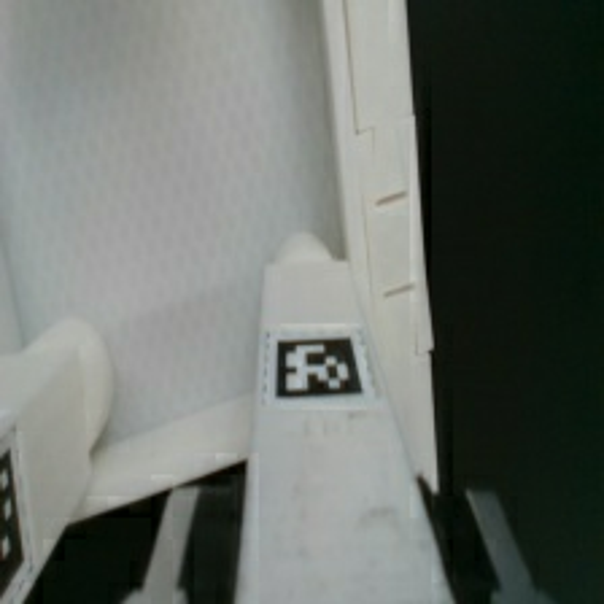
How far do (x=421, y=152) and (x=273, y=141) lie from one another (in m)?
0.06

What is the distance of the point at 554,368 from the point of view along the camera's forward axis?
0.652ft

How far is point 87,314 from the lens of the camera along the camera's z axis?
18.6cm

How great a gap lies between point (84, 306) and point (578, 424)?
0.23m

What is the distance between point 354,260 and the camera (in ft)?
0.53

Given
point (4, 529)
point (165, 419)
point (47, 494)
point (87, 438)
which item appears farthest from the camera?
point (165, 419)

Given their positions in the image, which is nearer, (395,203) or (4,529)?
(4,529)

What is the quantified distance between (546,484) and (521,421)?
2.3 centimetres

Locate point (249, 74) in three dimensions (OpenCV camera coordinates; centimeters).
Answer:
(-2.3, -5.2, 17.6)

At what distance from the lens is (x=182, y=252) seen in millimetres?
184

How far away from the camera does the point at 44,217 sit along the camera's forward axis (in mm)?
181

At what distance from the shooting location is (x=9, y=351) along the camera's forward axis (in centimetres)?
18.1

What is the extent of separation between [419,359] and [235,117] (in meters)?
0.09

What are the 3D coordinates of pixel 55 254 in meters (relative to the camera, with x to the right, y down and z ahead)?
(-0.107, -0.010, 0.183)

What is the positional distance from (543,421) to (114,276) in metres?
0.20

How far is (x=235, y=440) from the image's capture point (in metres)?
0.17

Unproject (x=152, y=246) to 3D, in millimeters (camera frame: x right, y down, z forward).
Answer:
(-66, -12, 183)

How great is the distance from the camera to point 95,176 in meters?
0.18

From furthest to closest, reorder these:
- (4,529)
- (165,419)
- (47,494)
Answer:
(165,419)
(47,494)
(4,529)

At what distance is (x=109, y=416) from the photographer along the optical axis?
0.620 ft

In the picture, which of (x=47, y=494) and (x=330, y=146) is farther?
(x=330, y=146)

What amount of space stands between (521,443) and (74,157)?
0.21m

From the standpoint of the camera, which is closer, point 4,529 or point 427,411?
point 4,529
